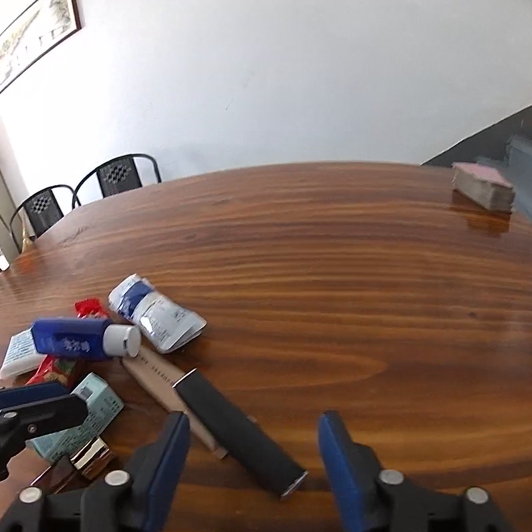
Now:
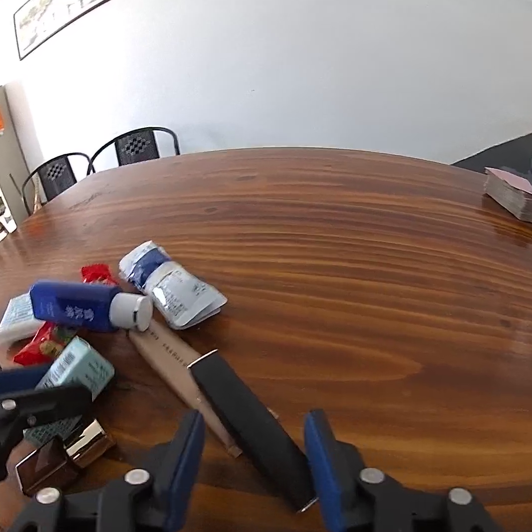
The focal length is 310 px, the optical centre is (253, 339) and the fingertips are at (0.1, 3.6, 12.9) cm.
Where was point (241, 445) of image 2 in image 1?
[226, 448]
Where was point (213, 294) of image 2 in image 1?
[193, 318]
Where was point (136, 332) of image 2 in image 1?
[128, 358]
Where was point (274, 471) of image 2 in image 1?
[257, 468]
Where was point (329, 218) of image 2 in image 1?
[303, 234]
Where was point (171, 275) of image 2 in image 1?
[155, 305]
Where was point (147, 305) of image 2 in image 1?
[135, 333]
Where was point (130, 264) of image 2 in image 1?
[119, 297]
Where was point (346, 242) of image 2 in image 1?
[320, 256]
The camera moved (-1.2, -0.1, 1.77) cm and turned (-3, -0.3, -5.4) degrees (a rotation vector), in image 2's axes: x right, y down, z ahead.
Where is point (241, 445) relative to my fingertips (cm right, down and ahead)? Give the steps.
Match in image 1: (226, 448)
Lens distortion: too large to triangulate
Estimated depth ≈ 12.4 cm
Right of the camera ≈ -0.5 cm
Down from the camera ≈ 4.4 cm
From the fingertips = (right, down, depth) − fingertips = (-0.5, 4.4, 12.4) − (0.1, 3.6, 12.9) = (-0.6, 0.8, -0.5) cm
Between the fingers? yes
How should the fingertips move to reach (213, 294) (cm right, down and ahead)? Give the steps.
Match in image 1: (193, 318)
Lens distortion: small
Without the rotation = (193, 318) rotated by (3, 0.3, 5.4) degrees = (197, 296)
Parallax in x = 197 − 213 = -16 px
Pixels from centre = 197 − 253 = -56 px
Depth = (focal length × move right − pixels from centre × move ahead) / parallax = (310 × (-1.2) − (-56) × 1.77) / (-16) = (-372 − (-99.12)) / (-16) = -272.88 / (-16) = 17.1 cm
Right of the camera = (x − centre x) × depth / focal length = (213 − 253) × 17.1 / 310 = -2.2 cm
Down from the camera = (y − centre y) × depth / focal length = (294 − 339) × 17.1 / 310 = -2.5 cm
From the fingertips = (right, down, depth) − fingertips = (-2.2, -2.5, 17.1) − (0.1, 3.6, 12.9) = (-2.3, -6.1, 4.2) cm
Between the fingers? no
